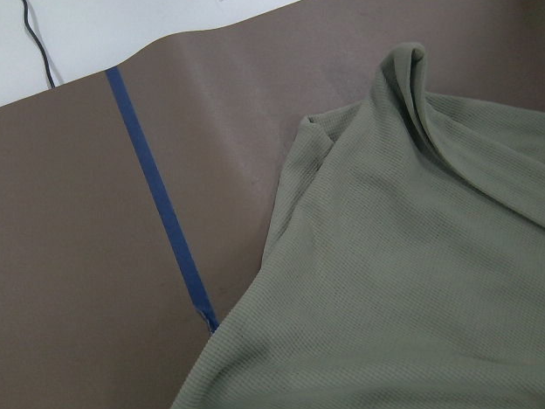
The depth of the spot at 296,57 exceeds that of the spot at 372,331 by 7 cm.
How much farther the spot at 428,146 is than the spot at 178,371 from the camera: 5 cm.
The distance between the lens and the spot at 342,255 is 27 cm.
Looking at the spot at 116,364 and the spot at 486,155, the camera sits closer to the spot at 116,364.
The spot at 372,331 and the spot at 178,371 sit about 12 cm from each other.
